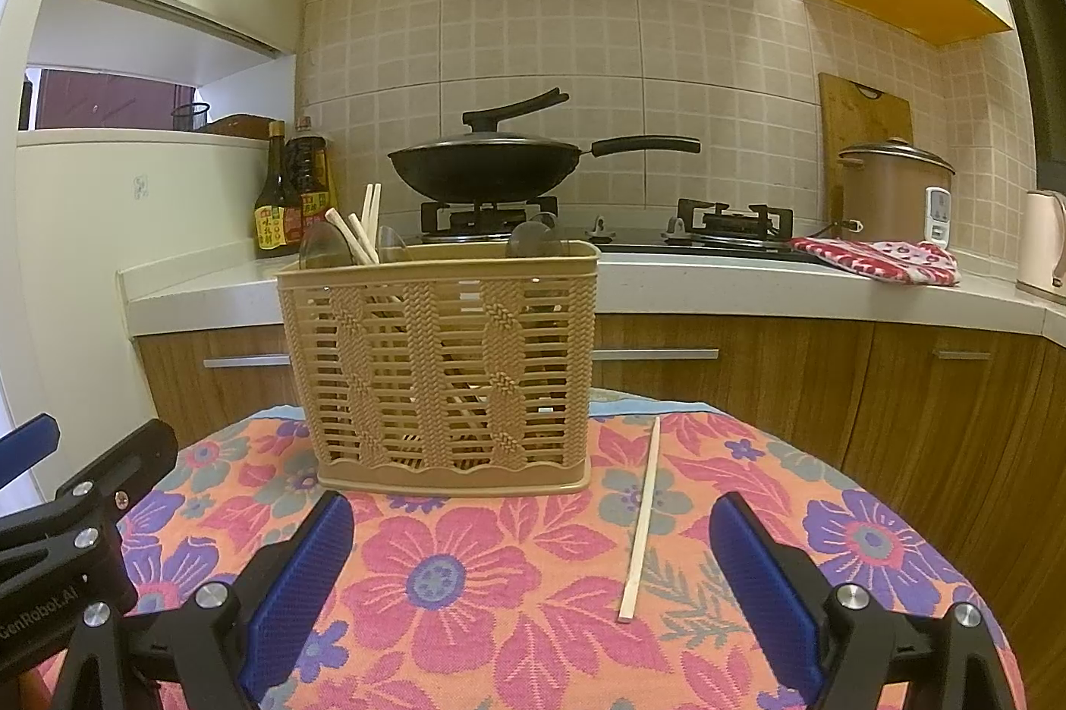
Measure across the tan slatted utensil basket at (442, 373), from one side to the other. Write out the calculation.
Real size ≈ 16.2 cm
Edge pixels: (436, 245), (439, 494)
Size in pixels = √((439 − 436)² + (494 − 245)²) = 249 px
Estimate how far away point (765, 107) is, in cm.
86.4
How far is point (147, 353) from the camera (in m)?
0.494
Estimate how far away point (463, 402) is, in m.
0.261
